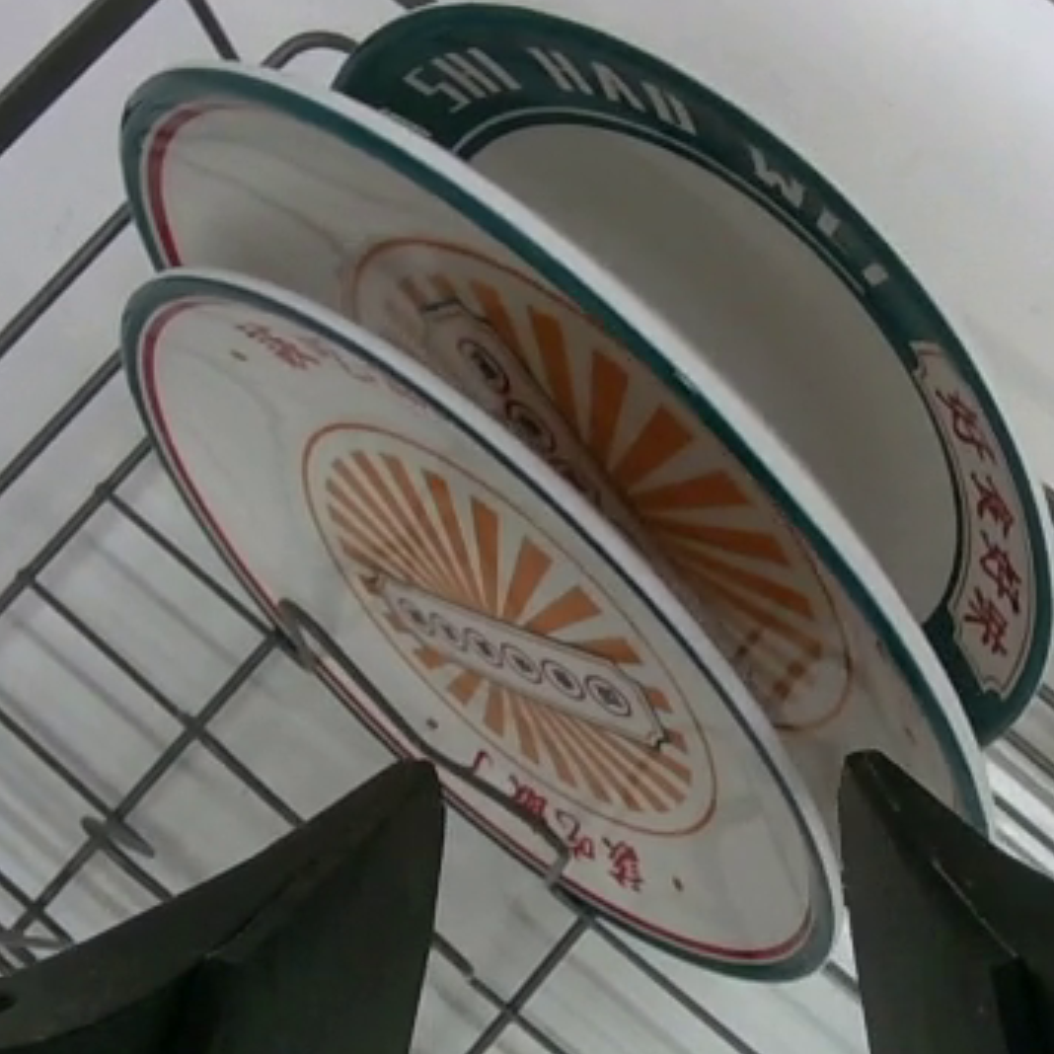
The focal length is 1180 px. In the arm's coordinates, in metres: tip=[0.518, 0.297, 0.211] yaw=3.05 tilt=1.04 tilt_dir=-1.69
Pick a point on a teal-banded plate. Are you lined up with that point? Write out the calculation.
Teal-banded plate: pixel (664, 179)
Spot straight below the gripper: (636, 799)
Gap right in the picture ≈ 0.004 m
Gap up in the picture ≈ 0.097 m
Picture right, in the arm's axes = (cos(yaw), sin(yaw)) = (cos(3.05), sin(3.05)) = (-0.996, 0.091)
Picture up, in the arm's axes = (-sin(yaw), cos(yaw)) = (-0.091, -0.996)
Move = gap right · picture right + gap up · picture up = 0.004 · (-0.996, 0.091) + 0.097 · (-0.091, -0.996) = (-0.013, -0.096) m
Goal = tip + move = (0.518, 0.297) + (-0.013, -0.096) = (0.505, 0.201) m
Length of the move = √((-0.013)² + (-0.096)²) = 0.097 m
Lined up (within 0.02 m)? 0.097 ≥ 0.02, so no
